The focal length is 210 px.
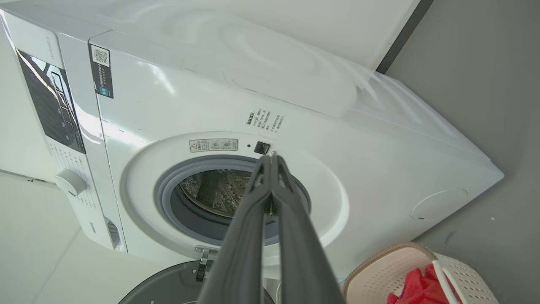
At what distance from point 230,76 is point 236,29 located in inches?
11.50

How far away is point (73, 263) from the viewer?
989 mm

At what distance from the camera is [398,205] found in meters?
0.418

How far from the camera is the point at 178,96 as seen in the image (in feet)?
0.888

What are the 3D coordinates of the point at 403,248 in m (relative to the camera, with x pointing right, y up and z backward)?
(0.272, -0.200, -0.409)

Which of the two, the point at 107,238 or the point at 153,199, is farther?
the point at 107,238

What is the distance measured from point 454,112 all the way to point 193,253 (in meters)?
0.807

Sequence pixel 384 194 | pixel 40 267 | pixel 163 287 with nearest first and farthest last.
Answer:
pixel 384 194
pixel 163 287
pixel 40 267

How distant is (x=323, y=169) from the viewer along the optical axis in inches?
14.94

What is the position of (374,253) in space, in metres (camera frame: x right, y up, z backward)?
(0.287, -0.283, -0.555)

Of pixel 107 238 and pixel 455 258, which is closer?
pixel 455 258

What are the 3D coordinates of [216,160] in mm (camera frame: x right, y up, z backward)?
(-92, -20, -368)

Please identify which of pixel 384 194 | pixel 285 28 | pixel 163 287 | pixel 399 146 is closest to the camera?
pixel 399 146

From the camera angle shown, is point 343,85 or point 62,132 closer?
point 62,132

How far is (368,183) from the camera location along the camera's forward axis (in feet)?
1.232

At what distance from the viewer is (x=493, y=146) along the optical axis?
420 millimetres

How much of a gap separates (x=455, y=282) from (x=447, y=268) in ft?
0.073

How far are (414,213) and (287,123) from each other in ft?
1.184

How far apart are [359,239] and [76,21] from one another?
0.655 meters

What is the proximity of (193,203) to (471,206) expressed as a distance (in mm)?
673

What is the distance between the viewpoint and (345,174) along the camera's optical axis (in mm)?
360

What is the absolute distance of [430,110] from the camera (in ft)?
1.823

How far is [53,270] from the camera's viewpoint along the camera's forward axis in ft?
3.110
